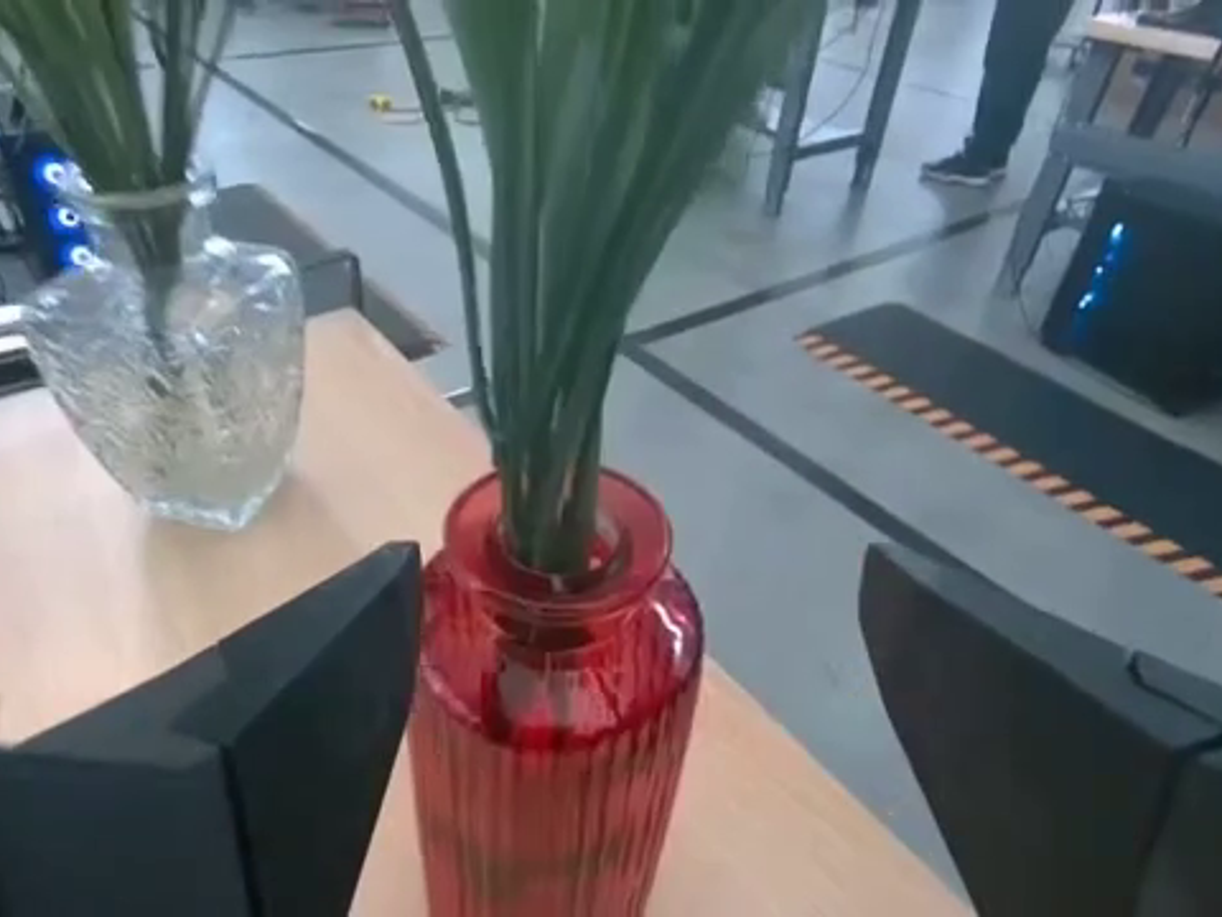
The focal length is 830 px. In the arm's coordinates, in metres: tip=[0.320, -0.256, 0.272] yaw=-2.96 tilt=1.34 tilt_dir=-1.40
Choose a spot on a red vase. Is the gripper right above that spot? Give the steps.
Red vase: pixel (551, 701)
Spot straight below the gripper: (620, 741)
Gap right in the picture: about -0.011 m
Gap up in the picture: about 0.003 m
Picture right, in the arm's axes = (cos(yaw), sin(yaw)) = (cos(-2.96), sin(-2.96)) = (-0.984, -0.181)
Picture up, in the arm's axes = (-sin(yaw), cos(yaw)) = (0.181, -0.984)
Move = gap right * picture right + gap up * picture up = -0.011 * (-0.984, -0.181) + 0.003 * (0.181, -0.984) = (0.011, -0.001) m
Goal = tip + move = (0.320, -0.256) + (0.011, -0.001) = (0.331, -0.257) m
Distance to move = sqrt(0.011^2 + (-0.001)^2) = 0.011 m
Lined up (within 0.02 m)? 0.011 < 0.02, so yes
